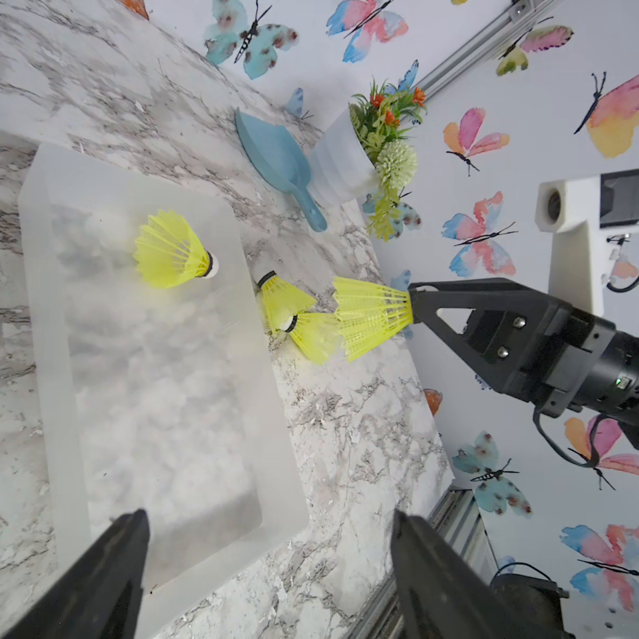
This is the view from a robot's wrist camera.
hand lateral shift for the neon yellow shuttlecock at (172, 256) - 0.081 m left.
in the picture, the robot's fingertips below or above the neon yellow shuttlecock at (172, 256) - Below.
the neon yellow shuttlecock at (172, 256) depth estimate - 0.307 m.
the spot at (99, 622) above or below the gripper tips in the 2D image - Below.
